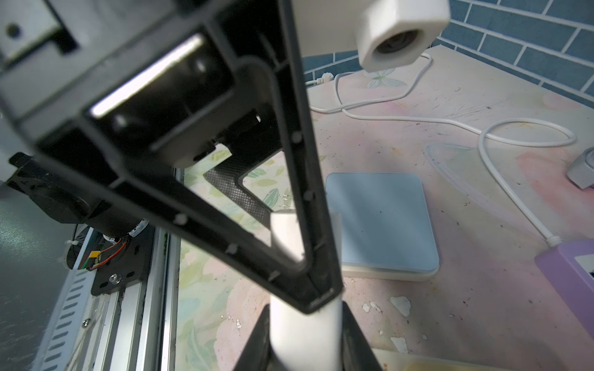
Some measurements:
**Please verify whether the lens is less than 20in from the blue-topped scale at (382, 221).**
Yes.

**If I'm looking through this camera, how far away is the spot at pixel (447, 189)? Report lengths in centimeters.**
~30.1cm.

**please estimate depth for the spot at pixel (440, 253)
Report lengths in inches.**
~9.9in.

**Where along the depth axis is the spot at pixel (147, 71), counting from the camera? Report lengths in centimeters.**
~4.3cm.

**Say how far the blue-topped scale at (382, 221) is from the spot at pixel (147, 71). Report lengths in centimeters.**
~24.9cm.

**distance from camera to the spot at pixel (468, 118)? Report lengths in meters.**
~0.382m.

